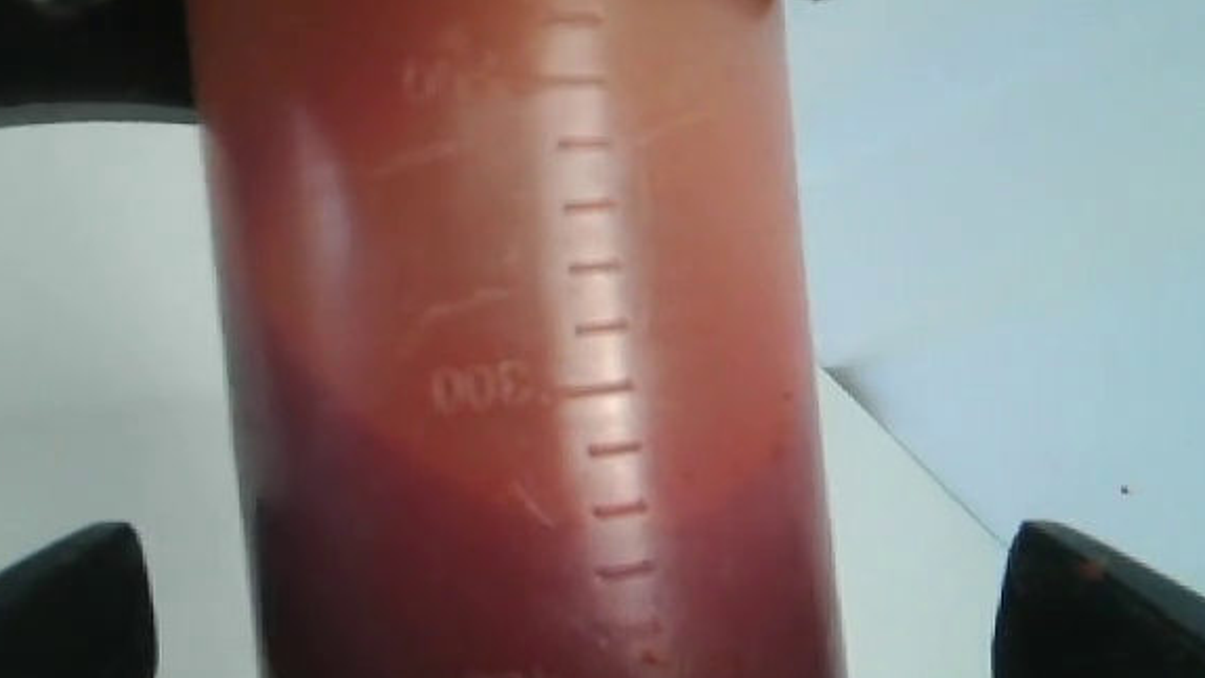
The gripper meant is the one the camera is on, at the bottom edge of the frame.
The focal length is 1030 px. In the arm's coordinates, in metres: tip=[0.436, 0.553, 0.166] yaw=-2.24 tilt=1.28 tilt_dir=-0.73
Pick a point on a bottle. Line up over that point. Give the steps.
Bottle: pixel (527, 422)
Going straight down, the gripper lands: below the image
Error right in the image ≈ -0.015 m
Error up in the image ≈ -0.016 m (measured in the arm's xy plane; from this camera angle, the point appears above the landing spot)
Image right, in the arm's axes = (cos(yaw), sin(yaw)) = (cos(-2.24), sin(-2.24)) = (-0.620, -0.784)
Image up, in the arm's axes = (-sin(yaw), cos(yaw)) = (0.784, -0.620)
Move = error right × image right + error up × image up = -0.015 × (-0.620, -0.784) + (-0.016) × (0.784, -0.620) = (-0.003, 0.022) m
Target = tip + move = (0.436, 0.553) + (-0.003, 0.022) = (0.433, 0.575) m
Distance to move = √((-0.003)² + 0.022²) = 0.022 m
Lined up before the move (within 0.02 m)? 0.022 ≥ 0.02, so no
